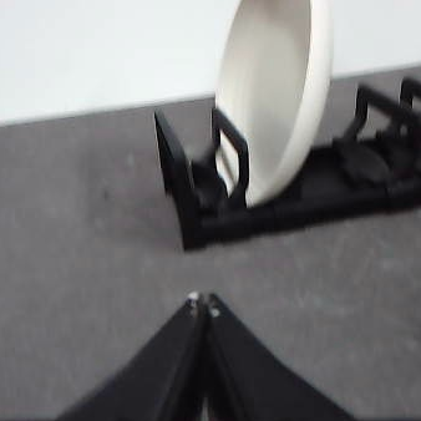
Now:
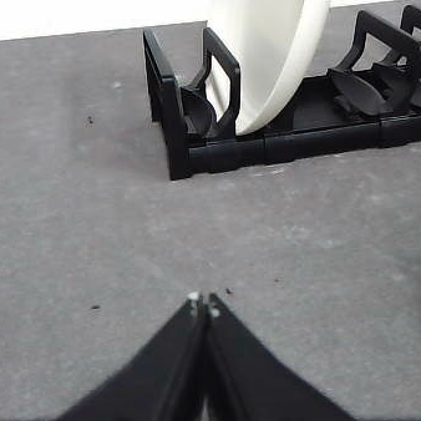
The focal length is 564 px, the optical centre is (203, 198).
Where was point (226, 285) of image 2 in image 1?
hidden
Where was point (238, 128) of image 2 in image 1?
[248, 200]
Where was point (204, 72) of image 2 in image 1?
[214, 149]
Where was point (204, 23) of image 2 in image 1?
[212, 100]
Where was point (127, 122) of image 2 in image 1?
[141, 196]
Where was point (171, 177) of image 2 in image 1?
[185, 249]
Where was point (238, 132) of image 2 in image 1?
[249, 204]
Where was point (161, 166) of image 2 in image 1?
[175, 237]
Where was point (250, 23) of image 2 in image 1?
[256, 99]
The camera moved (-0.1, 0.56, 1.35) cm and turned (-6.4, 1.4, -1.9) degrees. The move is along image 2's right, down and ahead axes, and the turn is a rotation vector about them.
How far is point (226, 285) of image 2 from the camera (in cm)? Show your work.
In image 1: hidden, so can't triangulate
Depth by eye: about 31.7 cm
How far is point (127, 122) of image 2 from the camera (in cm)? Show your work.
In image 1: (141, 196)
Lens distortion: small
Without the rotation = (141, 196) rotated by (6.4, -1.4, 1.9) degrees = (128, 130)
Disparity in y = 130 - 122 = 8 px, too small to triangulate
Depth by eye: about 49.6 cm
